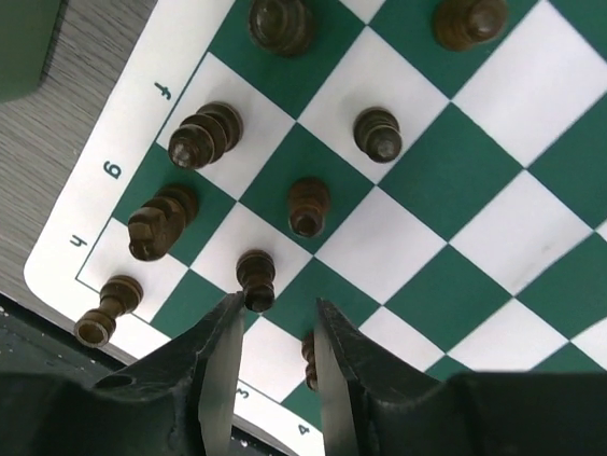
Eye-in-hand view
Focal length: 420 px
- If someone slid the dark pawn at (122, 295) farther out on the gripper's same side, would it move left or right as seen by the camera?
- Left.
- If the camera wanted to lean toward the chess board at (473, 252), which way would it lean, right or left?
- Right.
